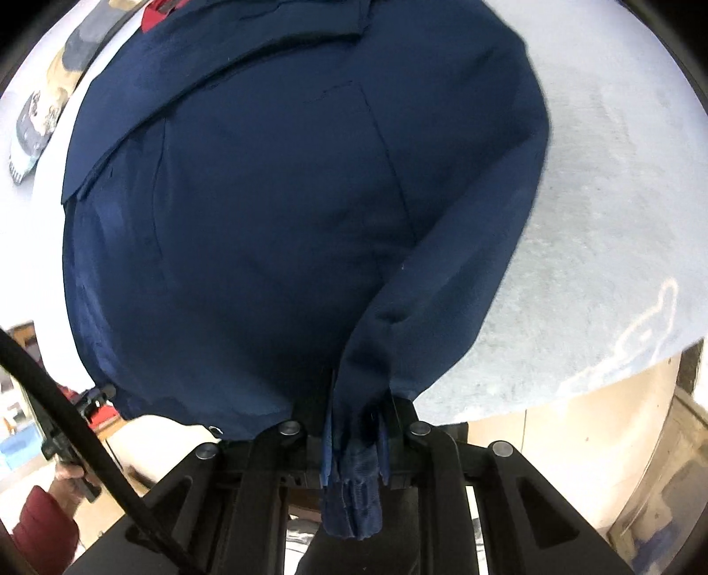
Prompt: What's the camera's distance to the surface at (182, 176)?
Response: 4.7 in

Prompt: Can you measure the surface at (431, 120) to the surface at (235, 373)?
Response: 6.3 in

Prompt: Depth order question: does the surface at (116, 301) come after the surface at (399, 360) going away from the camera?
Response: yes

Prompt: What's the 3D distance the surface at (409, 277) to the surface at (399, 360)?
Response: 1.5 in

